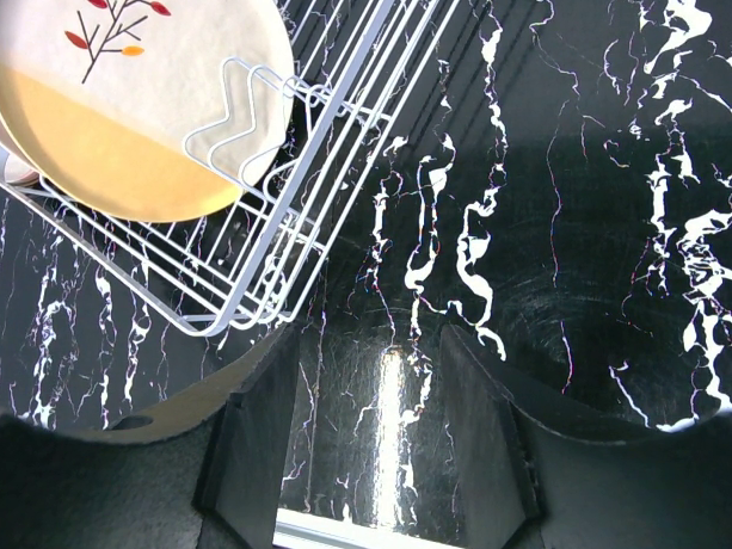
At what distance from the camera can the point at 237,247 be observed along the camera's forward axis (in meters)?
0.419

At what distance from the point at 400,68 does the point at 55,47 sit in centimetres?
23.7

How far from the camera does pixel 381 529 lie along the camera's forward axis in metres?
0.323

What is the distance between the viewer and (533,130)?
32.7 cm

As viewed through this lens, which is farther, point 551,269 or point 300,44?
point 300,44

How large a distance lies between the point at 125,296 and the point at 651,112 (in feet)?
1.574

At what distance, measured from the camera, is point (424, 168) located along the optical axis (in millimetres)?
358

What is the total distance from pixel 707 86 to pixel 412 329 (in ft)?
0.804

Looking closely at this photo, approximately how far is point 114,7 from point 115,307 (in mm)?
287

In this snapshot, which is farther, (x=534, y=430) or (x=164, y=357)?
(x=164, y=357)

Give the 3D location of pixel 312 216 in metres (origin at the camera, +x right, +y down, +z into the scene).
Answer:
(-0.045, -0.048, 0.392)

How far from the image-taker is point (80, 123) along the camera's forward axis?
311 mm

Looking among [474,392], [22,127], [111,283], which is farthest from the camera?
[111,283]

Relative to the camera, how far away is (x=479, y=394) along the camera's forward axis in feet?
0.316

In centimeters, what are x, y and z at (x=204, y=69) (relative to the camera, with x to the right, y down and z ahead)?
(-12.0, -15.2, 34.7)

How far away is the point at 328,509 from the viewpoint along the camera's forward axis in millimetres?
343

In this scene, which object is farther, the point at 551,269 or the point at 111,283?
the point at 111,283

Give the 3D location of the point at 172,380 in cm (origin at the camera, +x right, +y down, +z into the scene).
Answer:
(-17.6, 9.6, 42.7)

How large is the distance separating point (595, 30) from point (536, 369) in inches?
9.39

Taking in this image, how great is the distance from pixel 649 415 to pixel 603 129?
0.184 m

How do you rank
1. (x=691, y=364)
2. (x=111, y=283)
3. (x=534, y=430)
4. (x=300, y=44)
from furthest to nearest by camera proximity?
(x=111, y=283)
(x=300, y=44)
(x=691, y=364)
(x=534, y=430)

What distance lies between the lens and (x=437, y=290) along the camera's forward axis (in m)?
0.337

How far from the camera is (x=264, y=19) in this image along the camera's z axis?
1.189ft
